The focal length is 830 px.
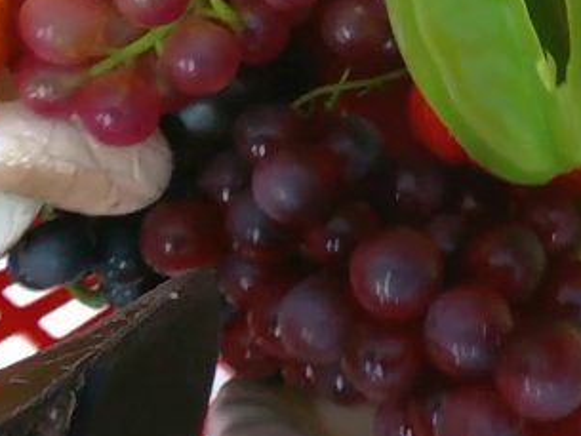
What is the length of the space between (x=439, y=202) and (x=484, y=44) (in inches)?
2.19

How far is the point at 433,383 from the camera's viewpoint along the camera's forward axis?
0.187 m

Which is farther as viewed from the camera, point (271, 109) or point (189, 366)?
point (271, 109)

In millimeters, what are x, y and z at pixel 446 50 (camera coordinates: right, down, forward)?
(32, -34, 165)

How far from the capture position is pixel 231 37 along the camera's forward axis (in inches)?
8.33

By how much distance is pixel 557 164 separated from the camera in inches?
6.72

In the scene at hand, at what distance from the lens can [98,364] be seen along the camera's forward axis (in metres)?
0.102

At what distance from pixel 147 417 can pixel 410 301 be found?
0.079m

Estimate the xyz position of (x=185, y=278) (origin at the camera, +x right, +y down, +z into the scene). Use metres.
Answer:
(-0.016, 0.010, 0.139)

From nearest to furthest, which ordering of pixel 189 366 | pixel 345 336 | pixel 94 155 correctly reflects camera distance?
pixel 189 366 < pixel 345 336 < pixel 94 155

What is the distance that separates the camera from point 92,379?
0.100 m

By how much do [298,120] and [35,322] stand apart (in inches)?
4.23

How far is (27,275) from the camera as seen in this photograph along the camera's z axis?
242 mm

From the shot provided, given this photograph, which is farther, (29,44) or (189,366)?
(29,44)

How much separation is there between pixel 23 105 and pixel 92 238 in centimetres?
4.5

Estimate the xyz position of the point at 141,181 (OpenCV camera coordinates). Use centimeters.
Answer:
(-3.8, -1.0, 22.7)

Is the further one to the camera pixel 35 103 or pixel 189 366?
pixel 35 103

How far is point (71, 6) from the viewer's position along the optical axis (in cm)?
20.4

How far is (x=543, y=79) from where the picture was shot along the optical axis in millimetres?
160

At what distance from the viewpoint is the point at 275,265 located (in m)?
0.222

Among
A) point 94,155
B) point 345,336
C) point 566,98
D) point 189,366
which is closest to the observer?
point 189,366

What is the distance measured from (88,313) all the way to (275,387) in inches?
2.65

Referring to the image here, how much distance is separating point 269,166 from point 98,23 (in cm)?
5.3
